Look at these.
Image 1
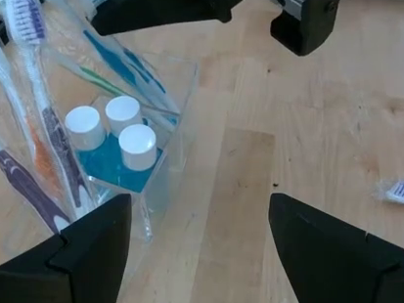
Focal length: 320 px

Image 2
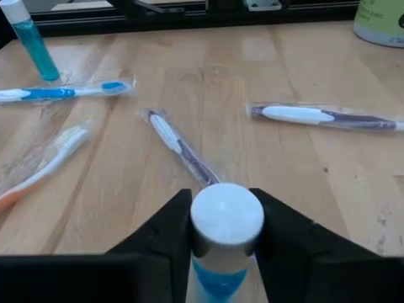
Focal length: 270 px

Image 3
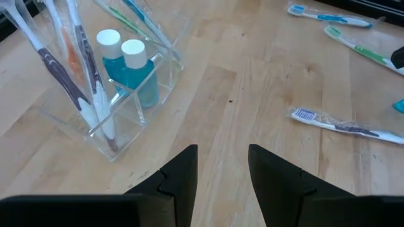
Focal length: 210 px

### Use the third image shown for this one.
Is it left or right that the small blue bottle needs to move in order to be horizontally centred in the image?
right

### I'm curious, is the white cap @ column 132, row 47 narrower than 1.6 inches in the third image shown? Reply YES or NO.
YES

